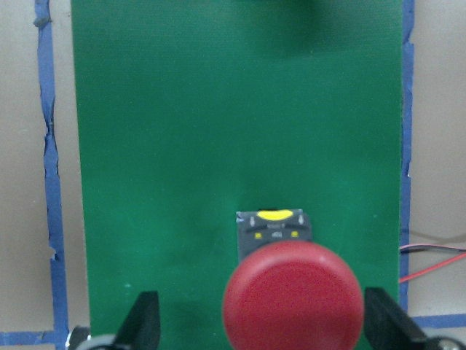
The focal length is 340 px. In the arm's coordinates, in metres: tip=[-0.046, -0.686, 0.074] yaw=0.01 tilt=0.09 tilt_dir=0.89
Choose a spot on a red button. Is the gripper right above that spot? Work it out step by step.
Red button: pixel (293, 297)
Going straight down, the gripper lands at: (259, 298)
Error right in the picture ≈ 0.008 m
Error up in the picture ≈ 0.014 m
Picture right, in the arm's axes = (cos(yaw), sin(yaw)) = (cos(0.01), sin(0.01)) = (1.000, 0.010)
Picture up, in the arm's axes = (-sin(yaw), cos(yaw)) = (-0.010, 1.000)
Move = error right × picture right + error up × picture up = 0.008 × (1.000, 0.010) + 0.014 × (-0.010, 1.000) = (0.008, 0.014) m
Goal = tip + move = (-0.046, -0.686) + (0.008, 0.014) = (-0.038, -0.672) m
Distance to move = √(0.008² + 0.014²) = 0.016 m
Lined up (within 0.02 m)? 0.016 < 0.02, so yes
